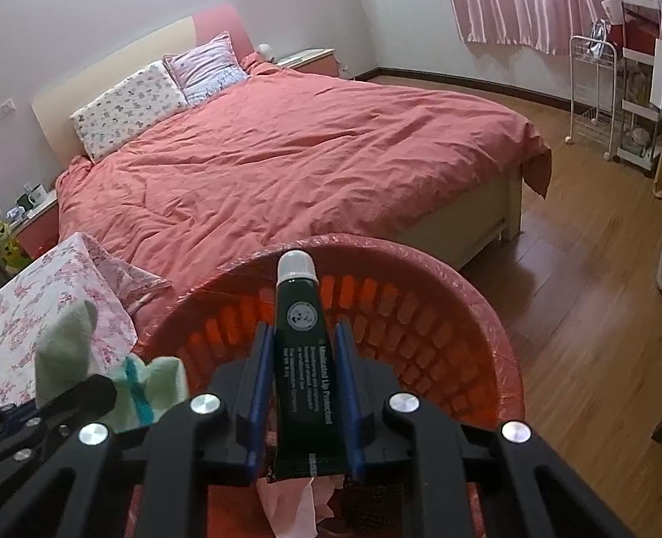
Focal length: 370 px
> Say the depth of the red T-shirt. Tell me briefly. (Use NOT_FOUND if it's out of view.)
NOT_FOUND
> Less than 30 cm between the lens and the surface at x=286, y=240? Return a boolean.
False
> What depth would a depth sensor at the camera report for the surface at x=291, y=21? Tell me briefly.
228.9 cm, roughly.
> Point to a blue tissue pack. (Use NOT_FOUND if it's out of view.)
NOT_FOUND
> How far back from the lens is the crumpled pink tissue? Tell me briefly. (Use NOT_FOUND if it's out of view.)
It's 28.9 cm away.
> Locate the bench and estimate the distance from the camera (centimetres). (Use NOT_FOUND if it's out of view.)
NOT_FOUND
